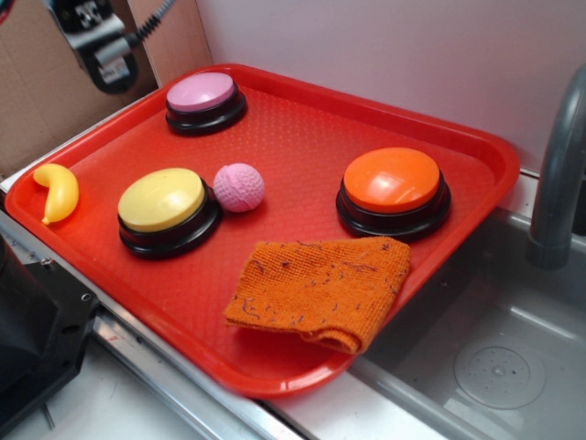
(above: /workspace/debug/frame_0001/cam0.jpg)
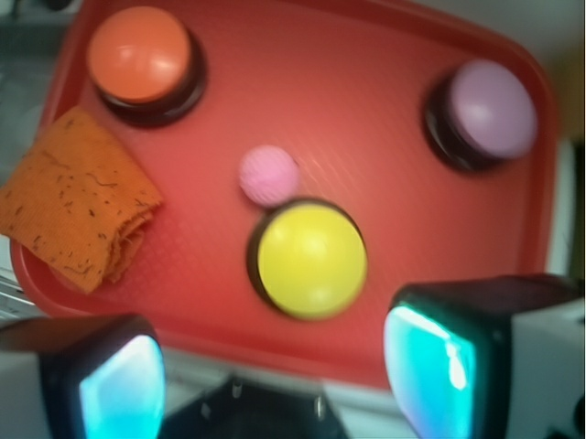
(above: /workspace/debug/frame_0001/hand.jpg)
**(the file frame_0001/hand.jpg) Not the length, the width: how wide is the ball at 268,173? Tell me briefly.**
4cm wide.

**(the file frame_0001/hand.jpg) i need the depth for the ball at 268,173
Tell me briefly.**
Maybe 21cm.

